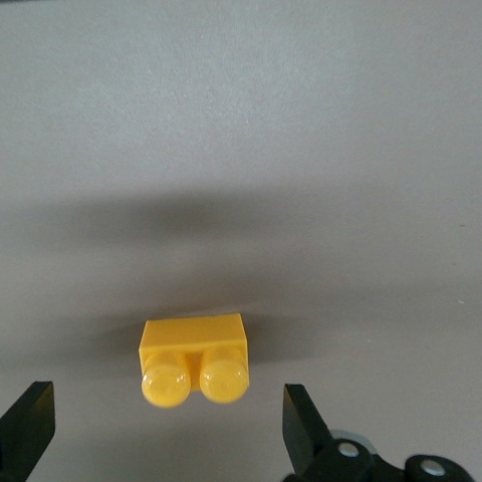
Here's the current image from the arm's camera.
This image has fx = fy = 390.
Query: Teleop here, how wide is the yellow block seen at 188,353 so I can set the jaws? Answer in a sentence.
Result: I'd estimate 60 mm.
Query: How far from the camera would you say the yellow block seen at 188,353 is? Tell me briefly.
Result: Looks like 222 mm.
